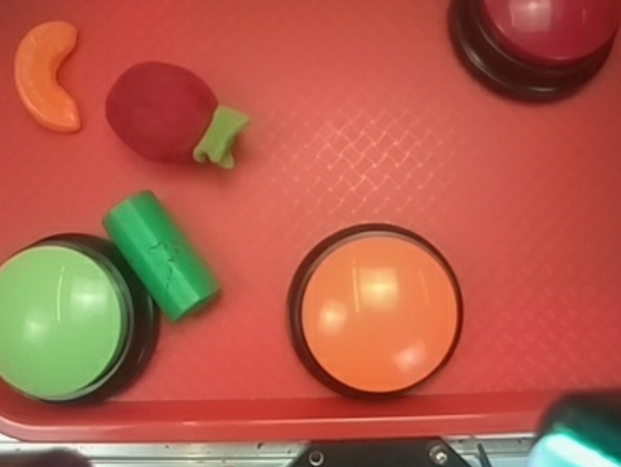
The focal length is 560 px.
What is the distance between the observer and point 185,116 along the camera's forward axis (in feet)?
0.849

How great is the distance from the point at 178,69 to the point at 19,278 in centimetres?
12.2

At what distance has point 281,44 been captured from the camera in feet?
0.997

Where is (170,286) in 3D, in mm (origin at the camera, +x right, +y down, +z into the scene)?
(-66, 24, 260)

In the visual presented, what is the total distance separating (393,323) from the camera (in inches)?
9.92

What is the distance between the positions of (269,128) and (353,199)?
5.8cm

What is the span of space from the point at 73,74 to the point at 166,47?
52 mm

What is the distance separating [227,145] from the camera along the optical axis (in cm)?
25.8

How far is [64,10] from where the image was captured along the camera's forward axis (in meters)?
0.304

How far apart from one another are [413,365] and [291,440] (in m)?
0.074

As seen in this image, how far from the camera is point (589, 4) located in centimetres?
27.6

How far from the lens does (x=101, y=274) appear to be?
258 millimetres

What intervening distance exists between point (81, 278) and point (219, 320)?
0.069 m

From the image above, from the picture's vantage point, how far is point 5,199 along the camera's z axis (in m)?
0.291

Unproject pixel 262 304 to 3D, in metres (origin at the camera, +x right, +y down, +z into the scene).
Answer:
(-0.025, 0.036, 0.285)

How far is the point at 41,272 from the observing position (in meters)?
0.257

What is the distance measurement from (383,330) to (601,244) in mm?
136

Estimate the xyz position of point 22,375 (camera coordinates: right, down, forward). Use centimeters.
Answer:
(-13.4, 6.5, 25.2)
